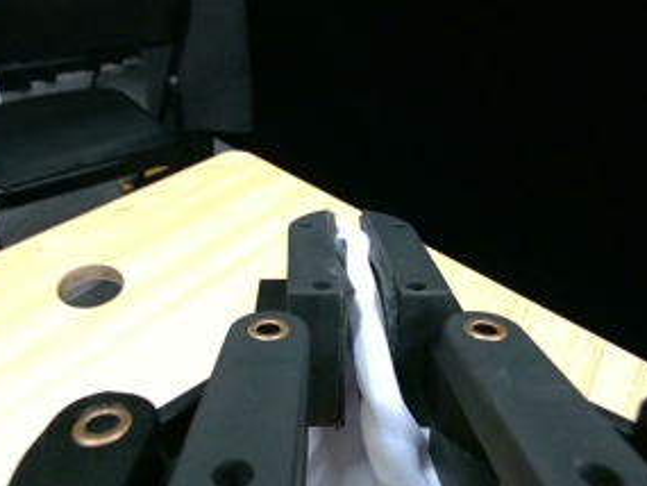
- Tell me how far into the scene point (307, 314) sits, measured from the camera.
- around 0.081 m
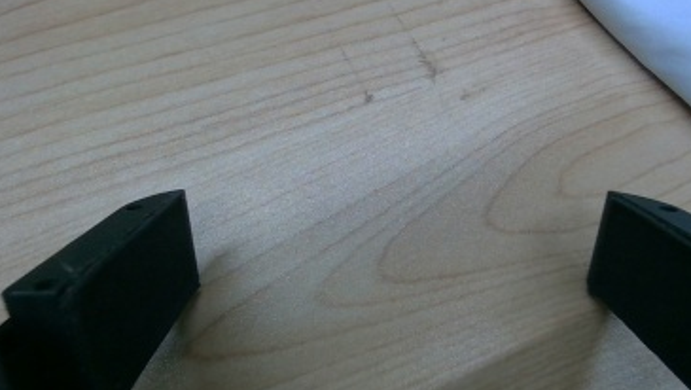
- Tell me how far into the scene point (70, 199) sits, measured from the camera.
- around 0.105 m
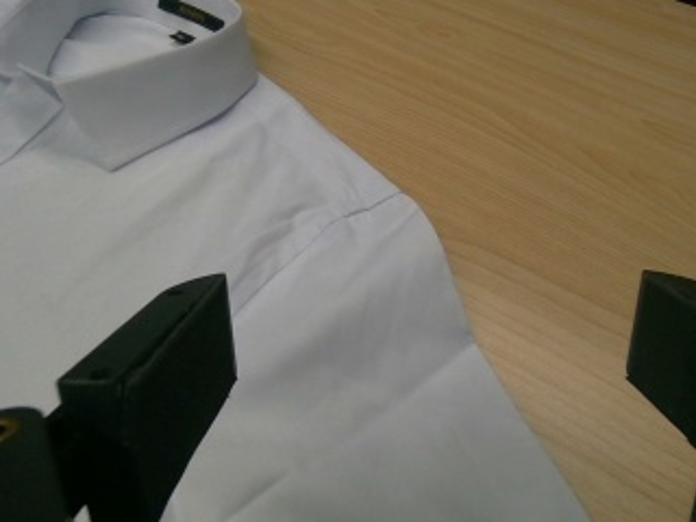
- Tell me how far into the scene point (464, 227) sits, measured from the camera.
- around 0.249 m
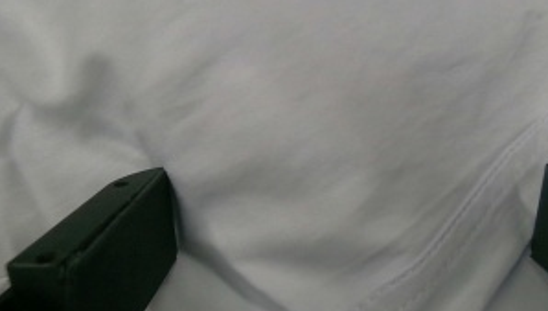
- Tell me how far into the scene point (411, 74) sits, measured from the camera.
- around 0.118 m
